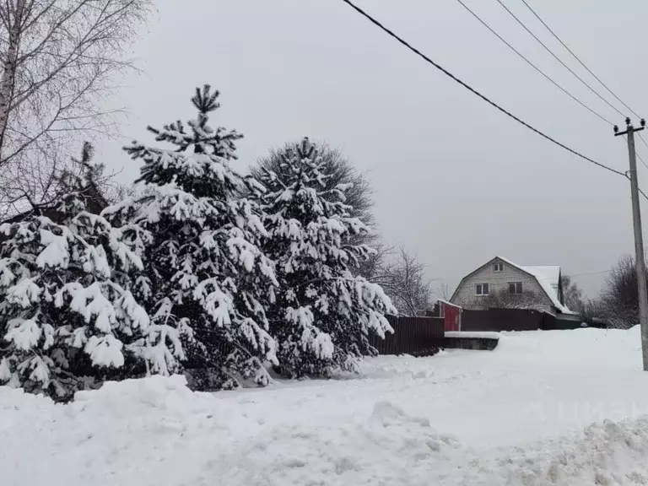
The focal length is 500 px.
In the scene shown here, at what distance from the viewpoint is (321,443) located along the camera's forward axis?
4.19m

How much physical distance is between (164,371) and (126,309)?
1.10 meters

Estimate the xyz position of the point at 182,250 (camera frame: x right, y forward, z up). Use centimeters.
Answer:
(-259, 915, -13)

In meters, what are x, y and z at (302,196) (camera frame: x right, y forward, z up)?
(-0.50, 11.54, 1.08)

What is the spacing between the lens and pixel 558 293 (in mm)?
55783

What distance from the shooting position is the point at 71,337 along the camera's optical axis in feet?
23.0

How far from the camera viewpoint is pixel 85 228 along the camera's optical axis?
25.5 feet

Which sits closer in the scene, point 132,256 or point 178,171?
point 132,256

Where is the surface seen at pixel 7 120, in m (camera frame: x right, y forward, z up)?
(-5.14, 8.01, 1.99)

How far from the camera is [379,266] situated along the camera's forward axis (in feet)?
101

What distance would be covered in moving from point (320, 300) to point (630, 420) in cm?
613

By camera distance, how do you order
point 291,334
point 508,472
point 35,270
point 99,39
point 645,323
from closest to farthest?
point 508,472, point 35,270, point 99,39, point 291,334, point 645,323

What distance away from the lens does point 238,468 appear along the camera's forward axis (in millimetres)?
3876

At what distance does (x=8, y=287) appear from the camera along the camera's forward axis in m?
6.92

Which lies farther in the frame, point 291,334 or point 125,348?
point 291,334

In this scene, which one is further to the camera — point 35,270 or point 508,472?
point 35,270

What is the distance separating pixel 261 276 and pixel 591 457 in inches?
243

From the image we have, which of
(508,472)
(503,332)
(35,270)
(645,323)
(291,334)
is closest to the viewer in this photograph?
(508,472)

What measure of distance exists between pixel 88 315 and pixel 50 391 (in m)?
1.31

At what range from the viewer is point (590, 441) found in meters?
5.38

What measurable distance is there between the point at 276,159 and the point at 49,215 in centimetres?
1576

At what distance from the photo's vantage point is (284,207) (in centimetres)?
1165

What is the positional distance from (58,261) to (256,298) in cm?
390
